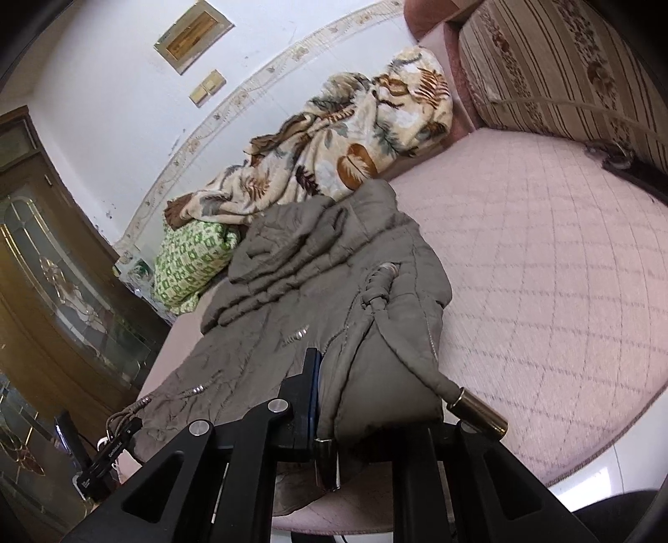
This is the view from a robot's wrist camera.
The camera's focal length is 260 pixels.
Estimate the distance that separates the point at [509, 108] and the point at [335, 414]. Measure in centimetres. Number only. 69.7
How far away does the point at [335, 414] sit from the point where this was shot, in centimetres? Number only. 7.9
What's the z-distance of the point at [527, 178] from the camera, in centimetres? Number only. 28.3
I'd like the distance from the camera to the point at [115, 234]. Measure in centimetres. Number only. 113.5
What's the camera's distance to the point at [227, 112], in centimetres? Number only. 81.5
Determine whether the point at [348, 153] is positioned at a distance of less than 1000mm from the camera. Yes.
